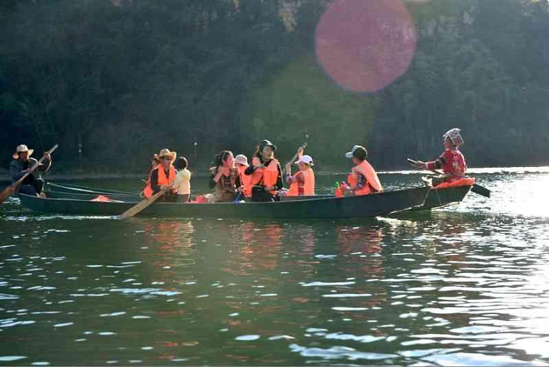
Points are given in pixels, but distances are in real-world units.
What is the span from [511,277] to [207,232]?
764cm

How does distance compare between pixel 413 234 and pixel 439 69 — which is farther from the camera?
pixel 439 69

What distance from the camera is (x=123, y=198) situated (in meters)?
24.4

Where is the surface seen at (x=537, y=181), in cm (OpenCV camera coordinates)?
(1197, -8, 3984)

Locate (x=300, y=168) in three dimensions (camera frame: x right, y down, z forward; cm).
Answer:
(60, -35, 1992)

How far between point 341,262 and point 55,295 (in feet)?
14.0

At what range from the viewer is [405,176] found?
5266cm

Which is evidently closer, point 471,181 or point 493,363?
point 493,363

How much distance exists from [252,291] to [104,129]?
178 feet

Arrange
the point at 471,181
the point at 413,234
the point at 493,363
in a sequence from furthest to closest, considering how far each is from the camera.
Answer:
the point at 471,181, the point at 413,234, the point at 493,363

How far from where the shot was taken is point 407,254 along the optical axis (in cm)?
1348

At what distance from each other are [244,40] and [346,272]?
60.5 meters

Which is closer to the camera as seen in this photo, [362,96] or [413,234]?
[413,234]

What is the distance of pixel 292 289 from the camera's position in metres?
10.3

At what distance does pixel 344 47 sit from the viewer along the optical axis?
7081 cm

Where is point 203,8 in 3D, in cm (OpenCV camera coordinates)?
(-614, -1509, 7569)

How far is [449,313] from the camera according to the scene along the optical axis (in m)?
8.77

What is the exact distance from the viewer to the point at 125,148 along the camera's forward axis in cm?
6147

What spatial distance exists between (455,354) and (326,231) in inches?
392

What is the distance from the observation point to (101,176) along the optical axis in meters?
58.4

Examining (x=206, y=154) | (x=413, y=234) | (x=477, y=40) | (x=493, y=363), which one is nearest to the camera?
(x=493, y=363)

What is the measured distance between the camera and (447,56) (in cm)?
7425

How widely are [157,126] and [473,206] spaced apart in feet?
142
